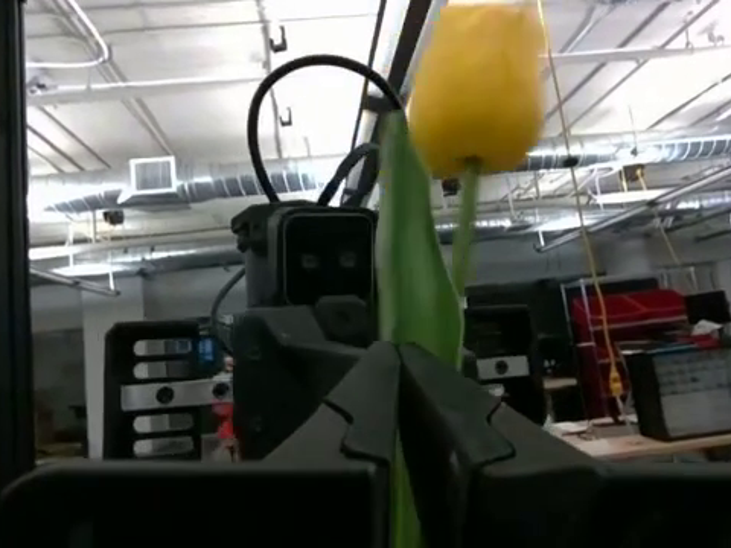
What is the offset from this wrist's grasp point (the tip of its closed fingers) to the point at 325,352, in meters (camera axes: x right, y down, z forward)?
(-0.019, 0.006, 0.050)

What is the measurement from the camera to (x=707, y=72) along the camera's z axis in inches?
143.73

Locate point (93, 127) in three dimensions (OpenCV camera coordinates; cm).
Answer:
(-201.9, -109.0, 353.1)

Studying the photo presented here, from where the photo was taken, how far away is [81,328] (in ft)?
16.305

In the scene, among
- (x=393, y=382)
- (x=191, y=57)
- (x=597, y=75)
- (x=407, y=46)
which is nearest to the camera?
(x=393, y=382)

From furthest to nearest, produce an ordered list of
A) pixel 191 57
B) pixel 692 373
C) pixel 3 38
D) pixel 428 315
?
pixel 191 57 → pixel 692 373 → pixel 3 38 → pixel 428 315

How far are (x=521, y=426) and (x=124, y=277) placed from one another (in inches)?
223.15

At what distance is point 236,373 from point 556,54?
373.5cm

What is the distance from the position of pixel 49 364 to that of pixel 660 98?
19.984 feet

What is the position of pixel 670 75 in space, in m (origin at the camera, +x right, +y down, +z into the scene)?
(2.235, -1.458, 3.672)

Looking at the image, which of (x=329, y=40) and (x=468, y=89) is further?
(x=329, y=40)

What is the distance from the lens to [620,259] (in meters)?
5.167

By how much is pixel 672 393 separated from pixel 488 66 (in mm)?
2586

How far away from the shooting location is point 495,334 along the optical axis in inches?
9.26

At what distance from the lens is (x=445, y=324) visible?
115 mm

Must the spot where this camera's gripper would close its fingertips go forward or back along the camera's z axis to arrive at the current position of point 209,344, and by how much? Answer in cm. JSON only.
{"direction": "forward", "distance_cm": 8.8}

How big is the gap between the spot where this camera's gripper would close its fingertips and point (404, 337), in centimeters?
0.8

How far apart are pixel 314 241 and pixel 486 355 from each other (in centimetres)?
9.7

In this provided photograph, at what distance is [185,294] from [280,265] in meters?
5.212

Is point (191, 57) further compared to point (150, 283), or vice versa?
point (150, 283)

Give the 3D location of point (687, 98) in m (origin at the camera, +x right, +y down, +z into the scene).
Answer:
(2.521, -1.380, 3.932)

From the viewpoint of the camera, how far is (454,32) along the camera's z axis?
12.8 centimetres

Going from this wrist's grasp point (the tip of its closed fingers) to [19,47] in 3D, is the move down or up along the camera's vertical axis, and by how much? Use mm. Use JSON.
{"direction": "up", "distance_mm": 281}

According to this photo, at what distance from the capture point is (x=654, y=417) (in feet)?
7.477

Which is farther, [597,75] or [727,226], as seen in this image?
[727,226]

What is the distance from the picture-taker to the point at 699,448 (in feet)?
7.105

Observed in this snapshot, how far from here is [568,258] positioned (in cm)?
516.9
